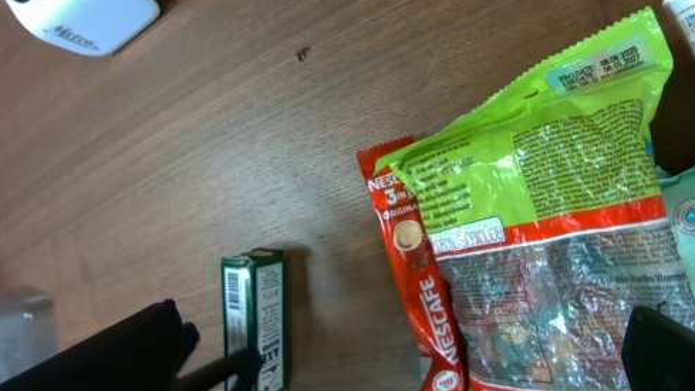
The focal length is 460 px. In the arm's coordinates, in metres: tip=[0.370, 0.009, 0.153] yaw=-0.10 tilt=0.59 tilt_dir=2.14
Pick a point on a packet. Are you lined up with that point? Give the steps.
Packet: pixel (442, 360)
Going straight down, the gripper lands at: (508, 242)
Error right in the picture ≈ -0.038 m
Error up in the picture ≈ -0.069 m
Picture right, in the arm's axes = (cos(yaw), sin(yaw)) = (cos(-0.10), sin(-0.10)) = (0.995, -0.100)
Picture up, in the arm's axes = (-sin(yaw), cos(yaw)) = (0.100, 0.995)
Move = error right × picture right + error up × picture up = -0.038 × (0.995, -0.100) + (-0.069) × (0.100, 0.995) = (-0.045, -0.065) m
New position = tip + move = (0.370, 0.009) + (-0.045, -0.065) = (0.325, -0.056) m
Length of the move = √((-0.045)² + (-0.065)²) = 0.079 m
Lined up (within 0.02 m)? 0.079 ≥ 0.02, so no
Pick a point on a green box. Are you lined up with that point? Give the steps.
Green box: pixel (253, 272)
Going straight down, the gripper lands at: (508, 242)
Error right in the picture ≈ -0.155 m
Error up in the picture ≈ -0.031 m
Picture right, in the arm's axes = (cos(yaw), sin(yaw)) = (cos(-0.10), sin(-0.10)) = (0.995, -0.100)
Picture up, in the arm's axes = (-sin(yaw), cos(yaw)) = (0.100, 0.995)
Move = error right × picture right + error up × picture up = -0.155 × (0.995, -0.100) + (-0.031) × (0.100, 0.995) = (-0.157, -0.015) m
New position = tip + move = (0.370, 0.009) + (-0.157, -0.015) = (0.213, -0.006) m
Length of the move = √((-0.157)² + (-0.015)²) = 0.158 m
Lined up (within 0.02 m)? 0.158 ≥ 0.02, so no
